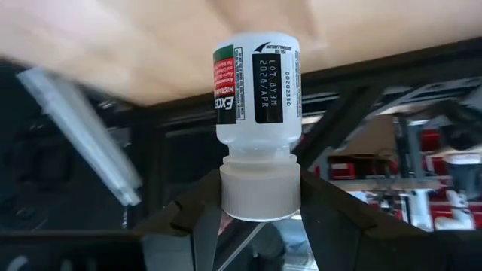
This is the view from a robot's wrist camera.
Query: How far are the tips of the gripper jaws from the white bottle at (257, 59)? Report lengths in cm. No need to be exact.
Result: About 5 cm straight-line.
